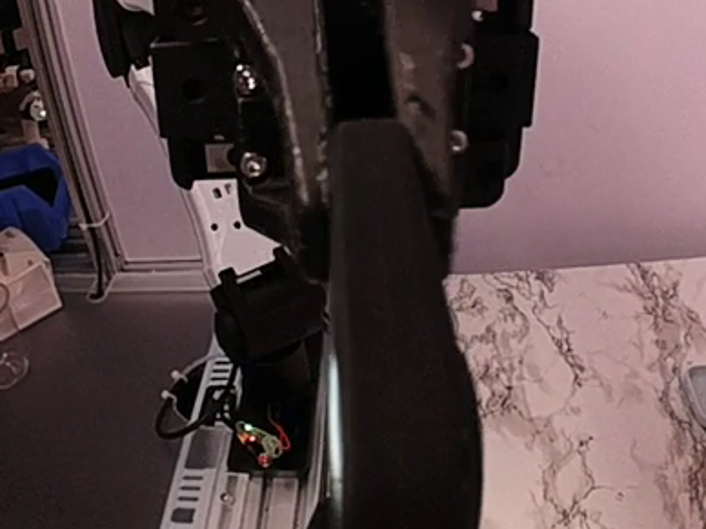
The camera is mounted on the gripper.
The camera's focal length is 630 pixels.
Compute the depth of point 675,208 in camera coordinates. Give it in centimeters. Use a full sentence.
Point 675,208 is at a depth of 70.6cm.
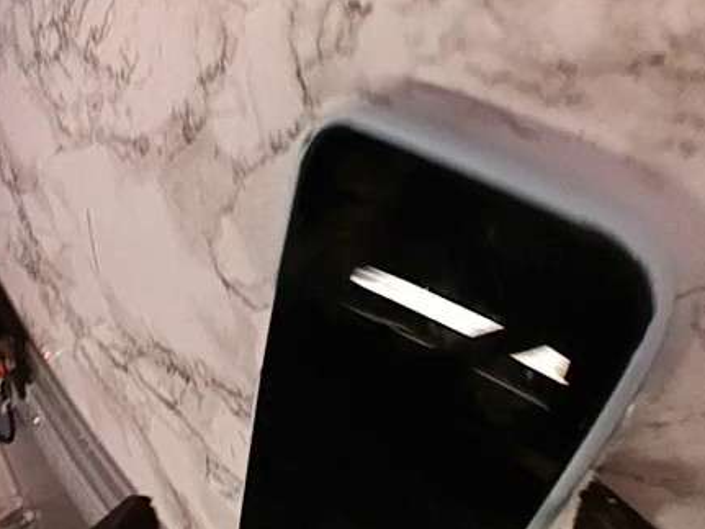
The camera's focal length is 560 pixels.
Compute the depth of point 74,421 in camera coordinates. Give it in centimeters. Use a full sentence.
Point 74,421 is at a depth of 30.9cm.
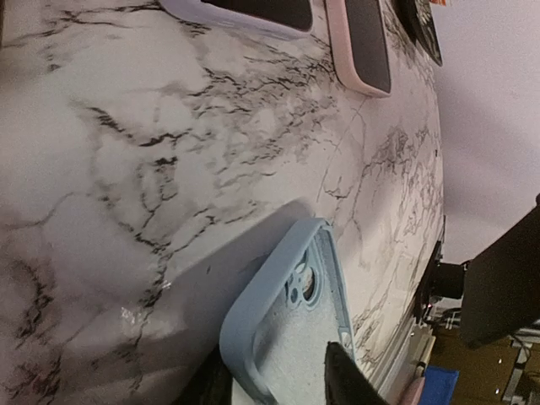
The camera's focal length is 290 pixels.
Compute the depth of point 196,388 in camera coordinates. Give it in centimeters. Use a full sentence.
Point 196,388 is at a depth of 6.4cm.
